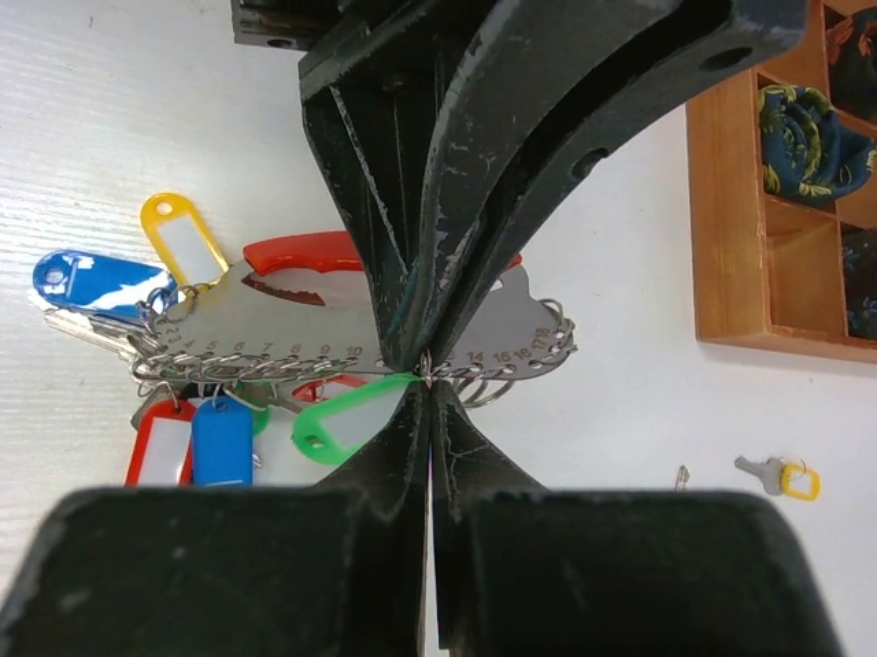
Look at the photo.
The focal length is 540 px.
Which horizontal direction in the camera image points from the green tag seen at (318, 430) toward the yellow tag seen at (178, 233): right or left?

left

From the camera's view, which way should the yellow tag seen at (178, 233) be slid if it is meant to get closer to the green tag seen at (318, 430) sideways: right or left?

right

